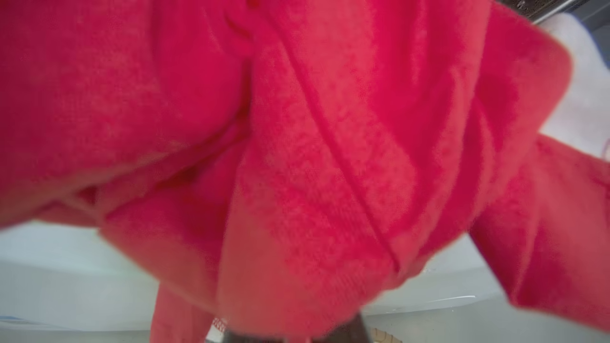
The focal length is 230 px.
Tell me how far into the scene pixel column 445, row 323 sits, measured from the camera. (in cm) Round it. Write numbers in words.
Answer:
Thirty-three centimetres.
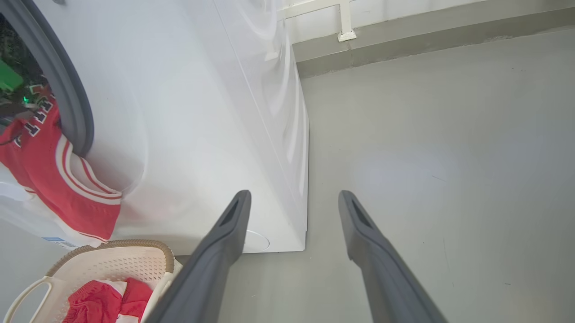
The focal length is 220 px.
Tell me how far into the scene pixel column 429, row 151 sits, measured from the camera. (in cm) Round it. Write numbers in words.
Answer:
Forty-eight centimetres.
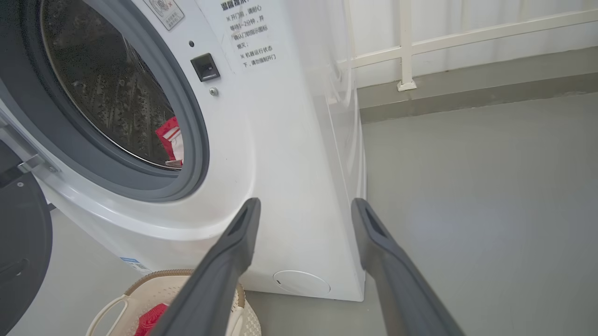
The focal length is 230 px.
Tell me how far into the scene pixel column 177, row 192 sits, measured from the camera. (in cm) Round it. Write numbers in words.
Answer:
Thirty-two centimetres.
